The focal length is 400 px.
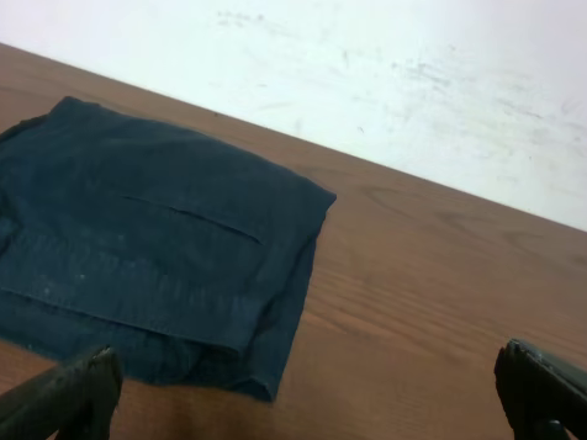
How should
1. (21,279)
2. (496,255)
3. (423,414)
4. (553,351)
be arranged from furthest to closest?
(496,255) > (553,351) > (423,414) > (21,279)

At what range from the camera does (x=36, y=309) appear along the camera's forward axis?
0.24 m

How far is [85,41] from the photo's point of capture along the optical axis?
552 millimetres

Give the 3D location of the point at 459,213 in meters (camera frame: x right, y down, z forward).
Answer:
(0.222, -0.008, 0.527)

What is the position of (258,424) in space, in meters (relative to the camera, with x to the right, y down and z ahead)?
(-0.021, 0.121, 0.236)

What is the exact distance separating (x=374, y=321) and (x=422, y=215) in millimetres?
213

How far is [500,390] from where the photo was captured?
9.3 cm

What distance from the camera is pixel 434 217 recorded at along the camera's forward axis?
1.634 ft

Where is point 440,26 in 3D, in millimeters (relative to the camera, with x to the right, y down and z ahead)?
(180, -236, 478)

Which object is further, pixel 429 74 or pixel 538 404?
pixel 429 74

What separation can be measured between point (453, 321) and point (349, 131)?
309mm

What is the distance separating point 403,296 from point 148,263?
222mm

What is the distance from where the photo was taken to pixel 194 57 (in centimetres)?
54.1

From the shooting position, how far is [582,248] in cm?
54.5

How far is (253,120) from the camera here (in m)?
0.58

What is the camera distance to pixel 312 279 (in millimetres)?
350

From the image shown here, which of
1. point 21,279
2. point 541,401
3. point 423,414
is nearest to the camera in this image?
point 541,401

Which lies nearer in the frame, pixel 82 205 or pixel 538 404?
pixel 538 404

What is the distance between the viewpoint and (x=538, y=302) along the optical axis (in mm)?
411

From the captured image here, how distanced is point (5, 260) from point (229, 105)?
0.39 meters

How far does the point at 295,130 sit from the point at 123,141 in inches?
10.95

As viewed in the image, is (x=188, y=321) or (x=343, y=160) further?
(x=343, y=160)

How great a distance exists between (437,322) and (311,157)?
28.4 cm
